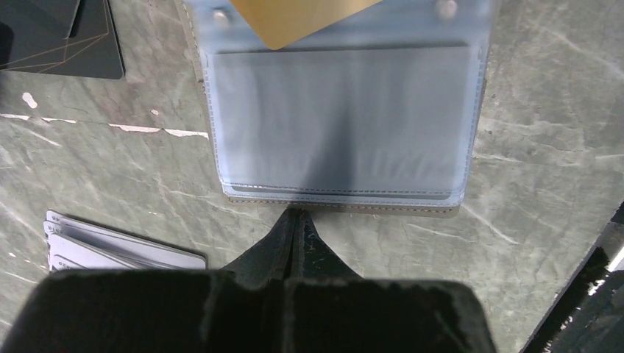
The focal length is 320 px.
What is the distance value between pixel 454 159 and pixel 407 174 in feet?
0.055

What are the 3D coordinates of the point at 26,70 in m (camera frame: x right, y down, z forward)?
(-0.116, -0.044, 0.128)

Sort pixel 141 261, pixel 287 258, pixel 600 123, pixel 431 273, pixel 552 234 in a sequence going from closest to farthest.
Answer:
pixel 287 258, pixel 600 123, pixel 552 234, pixel 431 273, pixel 141 261

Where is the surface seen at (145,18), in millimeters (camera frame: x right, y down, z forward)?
(-61, -59, 116)

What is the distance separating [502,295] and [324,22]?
0.513 ft

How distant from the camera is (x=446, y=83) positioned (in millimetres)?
100

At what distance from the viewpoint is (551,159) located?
0.120 metres

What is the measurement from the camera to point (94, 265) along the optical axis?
0.586ft

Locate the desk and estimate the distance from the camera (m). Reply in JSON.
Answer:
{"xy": [545, 147], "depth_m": 0.118}

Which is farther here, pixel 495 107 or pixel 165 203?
pixel 165 203

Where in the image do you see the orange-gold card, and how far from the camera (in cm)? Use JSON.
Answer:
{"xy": [294, 18], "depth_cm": 9.4}

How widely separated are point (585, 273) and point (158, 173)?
0.207 metres

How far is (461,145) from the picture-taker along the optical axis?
10.8 cm

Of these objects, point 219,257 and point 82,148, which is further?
point 219,257

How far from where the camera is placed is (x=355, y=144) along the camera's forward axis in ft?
0.374

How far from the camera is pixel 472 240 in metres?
0.146

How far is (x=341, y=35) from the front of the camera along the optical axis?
99 mm

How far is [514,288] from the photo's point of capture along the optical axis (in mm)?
157

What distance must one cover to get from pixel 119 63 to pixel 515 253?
0.190 metres

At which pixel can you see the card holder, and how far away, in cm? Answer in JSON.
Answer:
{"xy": [339, 125], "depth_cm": 11.2}

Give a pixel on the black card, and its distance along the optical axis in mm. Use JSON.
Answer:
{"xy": [67, 44], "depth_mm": 122}
